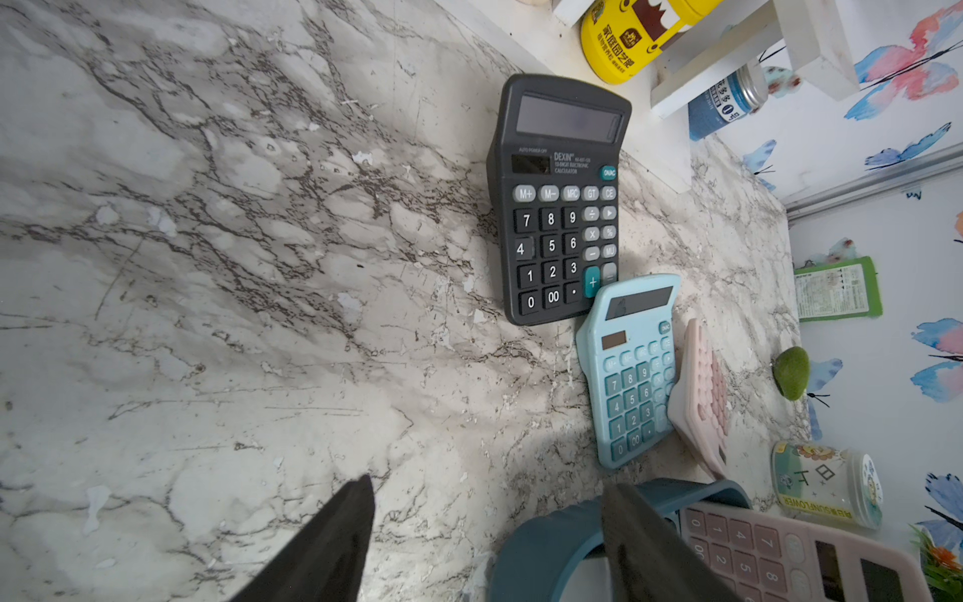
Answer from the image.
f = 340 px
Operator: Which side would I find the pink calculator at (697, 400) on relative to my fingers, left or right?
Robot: Right
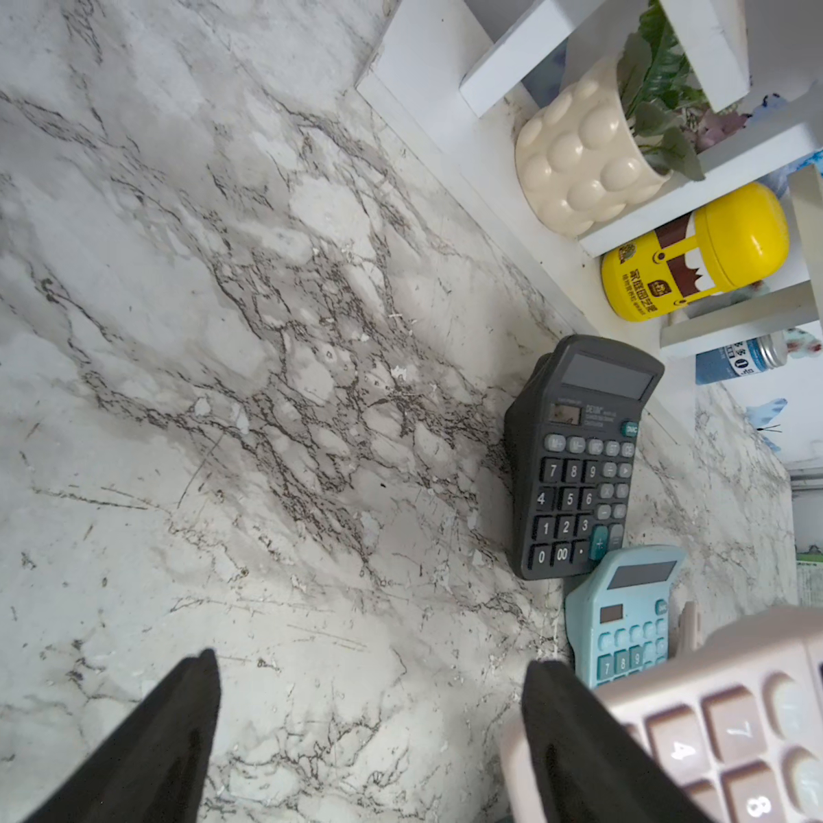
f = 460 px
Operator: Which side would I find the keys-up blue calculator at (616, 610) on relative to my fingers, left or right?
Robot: Right
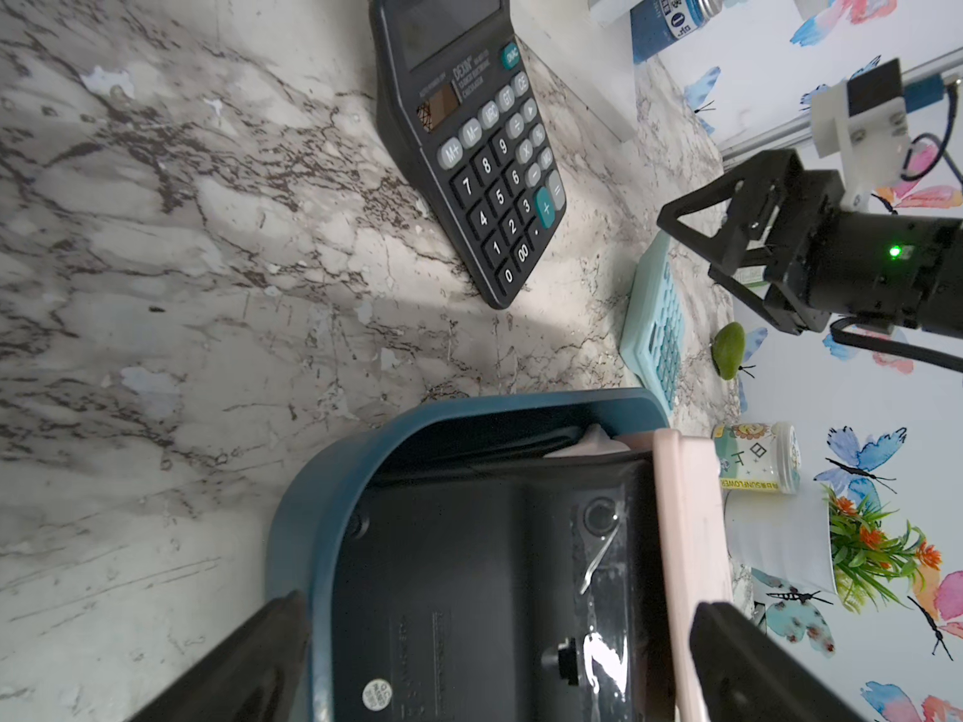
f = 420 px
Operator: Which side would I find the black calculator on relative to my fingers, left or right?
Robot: Left
